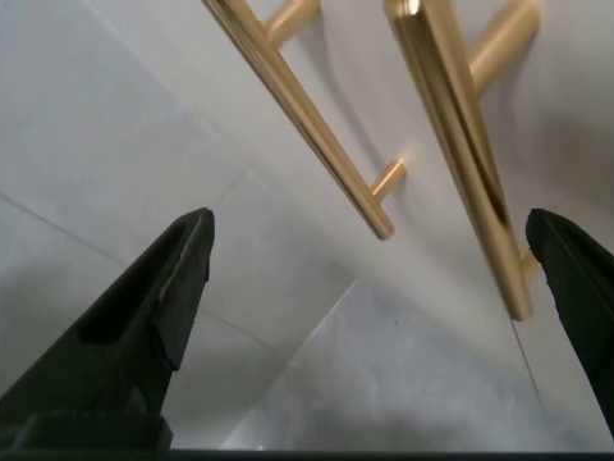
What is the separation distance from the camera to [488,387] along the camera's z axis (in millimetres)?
662

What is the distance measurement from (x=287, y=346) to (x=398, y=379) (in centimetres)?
21.8

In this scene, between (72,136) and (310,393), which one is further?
(310,393)

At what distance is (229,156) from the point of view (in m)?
0.572

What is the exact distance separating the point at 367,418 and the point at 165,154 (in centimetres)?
56.1

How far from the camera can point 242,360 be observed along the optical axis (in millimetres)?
768

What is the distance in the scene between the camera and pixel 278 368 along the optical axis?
32.58 inches

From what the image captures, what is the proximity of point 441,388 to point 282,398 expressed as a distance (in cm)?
32.3

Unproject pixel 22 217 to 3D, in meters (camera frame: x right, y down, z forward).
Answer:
(-0.306, -0.015, 0.478)

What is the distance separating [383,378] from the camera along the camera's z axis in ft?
2.517

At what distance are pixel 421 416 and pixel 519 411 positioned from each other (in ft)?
0.523

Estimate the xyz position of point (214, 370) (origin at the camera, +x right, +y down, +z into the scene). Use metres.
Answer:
(-0.157, 0.242, 0.738)

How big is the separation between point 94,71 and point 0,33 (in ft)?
0.251

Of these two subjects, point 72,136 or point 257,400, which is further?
point 257,400

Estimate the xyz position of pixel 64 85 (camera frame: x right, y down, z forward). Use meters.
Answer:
(-0.244, -0.148, 0.445)

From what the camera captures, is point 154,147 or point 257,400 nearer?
point 154,147

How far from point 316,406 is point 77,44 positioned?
0.699 m

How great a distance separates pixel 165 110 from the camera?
0.504m

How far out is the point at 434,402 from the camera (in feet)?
2.283

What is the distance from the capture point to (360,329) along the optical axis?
0.843 metres

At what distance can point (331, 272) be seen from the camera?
0.782m
